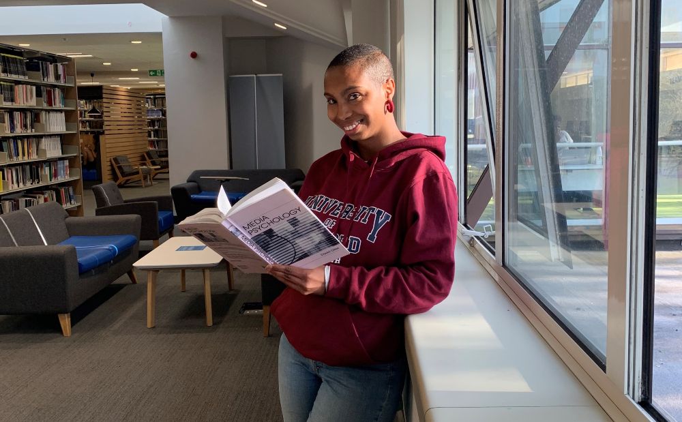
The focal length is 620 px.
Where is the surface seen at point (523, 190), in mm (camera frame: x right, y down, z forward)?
(606, -68, 2057)

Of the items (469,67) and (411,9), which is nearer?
(469,67)

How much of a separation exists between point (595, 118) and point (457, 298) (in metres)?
0.77

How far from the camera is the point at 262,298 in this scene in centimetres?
436

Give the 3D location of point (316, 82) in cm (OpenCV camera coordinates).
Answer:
(-41, -219, 1059)

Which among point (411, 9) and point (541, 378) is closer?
point (541, 378)

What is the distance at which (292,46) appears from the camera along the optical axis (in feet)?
35.1

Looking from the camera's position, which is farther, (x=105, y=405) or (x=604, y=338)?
(x=105, y=405)

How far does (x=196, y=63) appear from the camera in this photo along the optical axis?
32.6 ft

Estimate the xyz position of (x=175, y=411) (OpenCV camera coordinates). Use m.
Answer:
(-0.86, 1.04, 3.20)

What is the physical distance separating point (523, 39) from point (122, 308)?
4.17 meters

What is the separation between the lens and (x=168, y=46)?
32.5 feet

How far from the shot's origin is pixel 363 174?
5.21 ft

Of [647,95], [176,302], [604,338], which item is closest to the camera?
[647,95]

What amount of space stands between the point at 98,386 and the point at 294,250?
2.60 meters

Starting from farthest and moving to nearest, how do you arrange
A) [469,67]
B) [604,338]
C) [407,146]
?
[469,67]
[407,146]
[604,338]

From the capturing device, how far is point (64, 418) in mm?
3139

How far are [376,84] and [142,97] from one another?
2138cm

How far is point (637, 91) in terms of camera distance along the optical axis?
1039mm

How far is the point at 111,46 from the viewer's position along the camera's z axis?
1197 centimetres

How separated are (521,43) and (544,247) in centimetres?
68

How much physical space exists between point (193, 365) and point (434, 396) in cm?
287

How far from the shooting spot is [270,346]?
4.14 m
